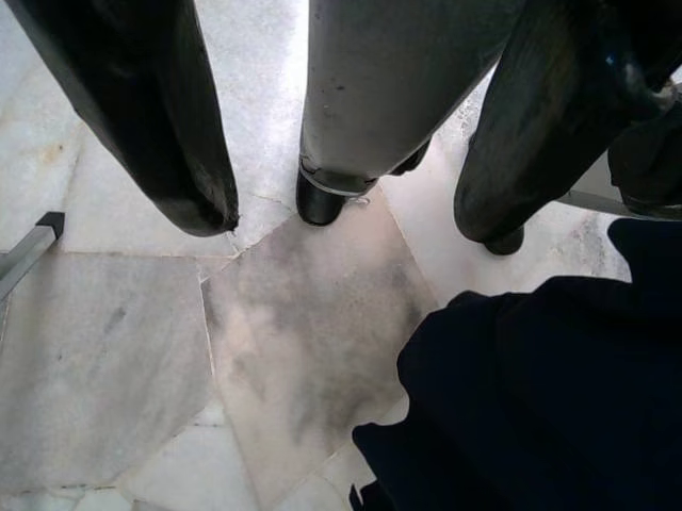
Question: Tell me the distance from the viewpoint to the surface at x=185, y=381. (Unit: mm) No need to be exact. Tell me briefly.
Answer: 600 mm or so.

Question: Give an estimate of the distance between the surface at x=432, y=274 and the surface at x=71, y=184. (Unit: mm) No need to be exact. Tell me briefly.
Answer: About 524 mm.

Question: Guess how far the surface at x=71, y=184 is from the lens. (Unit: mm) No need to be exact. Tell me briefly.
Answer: Depth: 579 mm.

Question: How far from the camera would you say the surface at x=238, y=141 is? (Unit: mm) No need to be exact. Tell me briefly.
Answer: Approximately 599 mm.

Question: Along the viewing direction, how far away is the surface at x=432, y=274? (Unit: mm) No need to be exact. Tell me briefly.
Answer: Maybe 631 mm.

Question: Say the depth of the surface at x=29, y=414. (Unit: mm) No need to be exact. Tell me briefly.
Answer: Its depth is about 581 mm.

